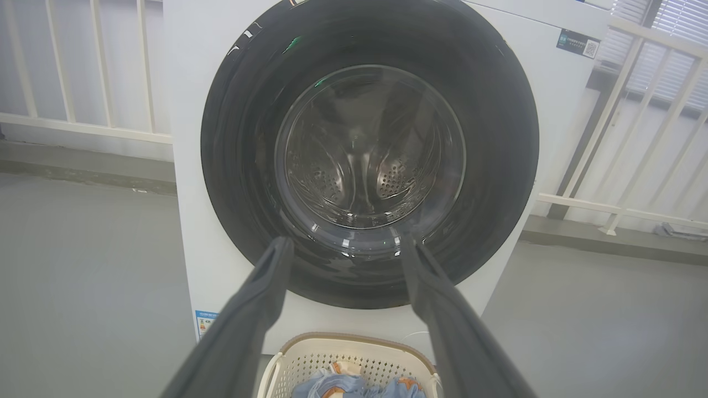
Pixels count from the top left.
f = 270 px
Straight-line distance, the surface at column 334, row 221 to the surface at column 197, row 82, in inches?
11.7
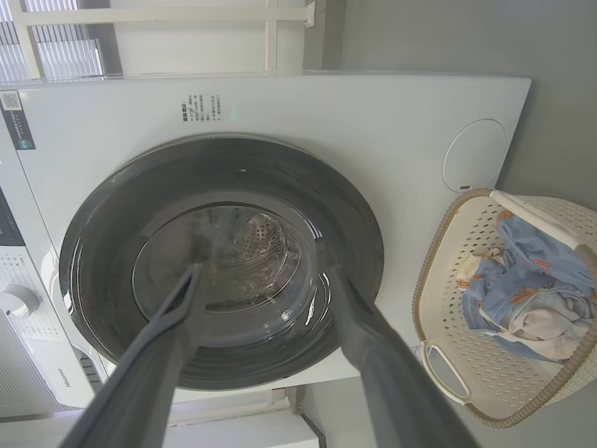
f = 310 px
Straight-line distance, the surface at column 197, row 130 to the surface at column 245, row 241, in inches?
8.1
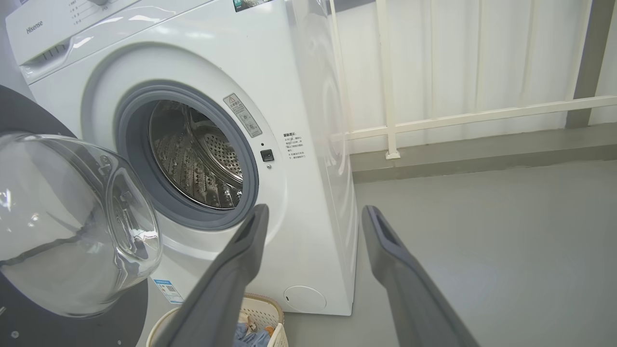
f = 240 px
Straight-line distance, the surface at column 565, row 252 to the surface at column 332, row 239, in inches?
25.6
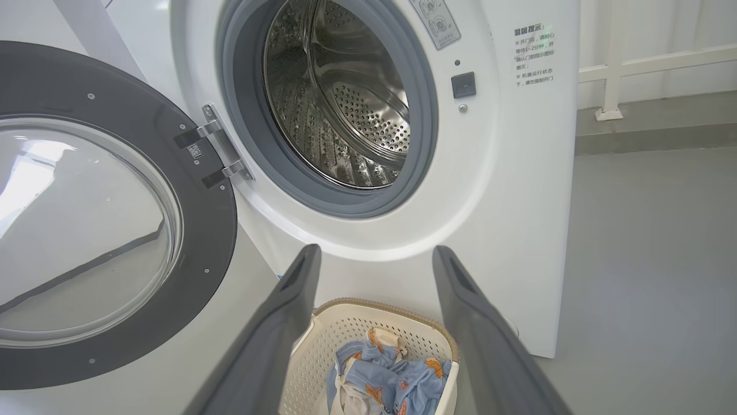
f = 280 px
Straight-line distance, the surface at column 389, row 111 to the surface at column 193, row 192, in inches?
17.5
